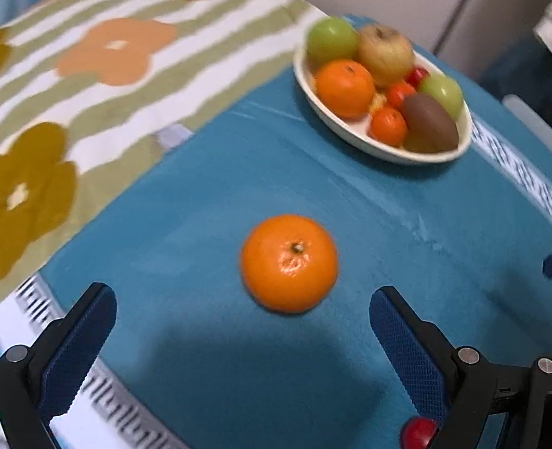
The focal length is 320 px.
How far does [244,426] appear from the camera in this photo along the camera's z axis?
0.172m

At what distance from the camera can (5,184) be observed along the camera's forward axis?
394 millimetres

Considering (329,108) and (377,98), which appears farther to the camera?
(377,98)

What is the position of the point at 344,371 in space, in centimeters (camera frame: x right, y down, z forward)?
(4.8, 9.9, 19.7)

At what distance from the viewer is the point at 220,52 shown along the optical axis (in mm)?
603

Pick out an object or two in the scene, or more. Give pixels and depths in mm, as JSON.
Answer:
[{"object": "small red fruit", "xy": [418, 437], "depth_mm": 162}, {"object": "loose orange", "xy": [289, 262], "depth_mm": 177}]

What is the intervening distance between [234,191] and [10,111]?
576 millimetres

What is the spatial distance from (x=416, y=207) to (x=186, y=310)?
0.673 feet

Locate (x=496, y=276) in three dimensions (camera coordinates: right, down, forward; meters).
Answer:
(0.207, 0.052, 0.246)

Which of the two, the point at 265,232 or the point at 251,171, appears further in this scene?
the point at 251,171

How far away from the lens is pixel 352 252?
23.7 cm

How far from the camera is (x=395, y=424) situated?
182 mm

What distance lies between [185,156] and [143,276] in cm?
10.7

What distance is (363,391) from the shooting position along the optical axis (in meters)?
0.191

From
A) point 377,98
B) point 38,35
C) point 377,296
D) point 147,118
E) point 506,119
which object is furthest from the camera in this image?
point 38,35

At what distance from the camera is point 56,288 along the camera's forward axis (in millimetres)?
188

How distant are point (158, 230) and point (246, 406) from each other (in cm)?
13.7

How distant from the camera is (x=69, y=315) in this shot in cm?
8.0
